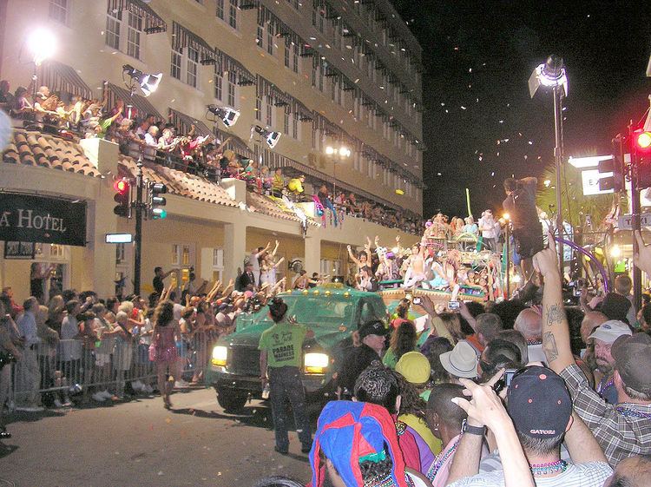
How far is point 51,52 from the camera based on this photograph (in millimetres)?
16047

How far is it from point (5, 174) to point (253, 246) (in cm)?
1531

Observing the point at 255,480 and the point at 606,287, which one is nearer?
the point at 255,480

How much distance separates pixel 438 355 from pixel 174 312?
816 centimetres

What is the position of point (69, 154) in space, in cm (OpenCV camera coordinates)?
(-543, -190, 1423)

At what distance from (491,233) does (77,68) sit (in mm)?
14597

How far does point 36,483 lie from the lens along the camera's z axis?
21.0ft

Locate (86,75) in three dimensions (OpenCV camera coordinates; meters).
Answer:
(-6.25, -4.40, 17.48)

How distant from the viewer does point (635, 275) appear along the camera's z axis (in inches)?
356

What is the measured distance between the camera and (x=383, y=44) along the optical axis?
45.5m

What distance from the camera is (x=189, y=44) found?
21.6 metres

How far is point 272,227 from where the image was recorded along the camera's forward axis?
958 inches

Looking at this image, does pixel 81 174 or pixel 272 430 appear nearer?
pixel 272 430

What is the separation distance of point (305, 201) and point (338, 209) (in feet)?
9.64

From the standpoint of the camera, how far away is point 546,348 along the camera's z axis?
369cm

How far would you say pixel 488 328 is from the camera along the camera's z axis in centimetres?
571

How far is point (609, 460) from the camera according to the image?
3.15 m

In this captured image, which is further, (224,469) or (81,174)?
(81,174)

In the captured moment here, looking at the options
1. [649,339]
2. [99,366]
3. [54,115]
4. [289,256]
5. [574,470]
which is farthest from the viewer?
[289,256]

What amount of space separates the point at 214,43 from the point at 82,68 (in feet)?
25.6

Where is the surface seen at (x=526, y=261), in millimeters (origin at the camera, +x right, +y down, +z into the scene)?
(2793, 253, 9305)

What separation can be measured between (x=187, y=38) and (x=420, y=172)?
36399 mm

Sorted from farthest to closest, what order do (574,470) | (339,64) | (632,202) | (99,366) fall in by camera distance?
1. (339,64)
2. (99,366)
3. (632,202)
4. (574,470)
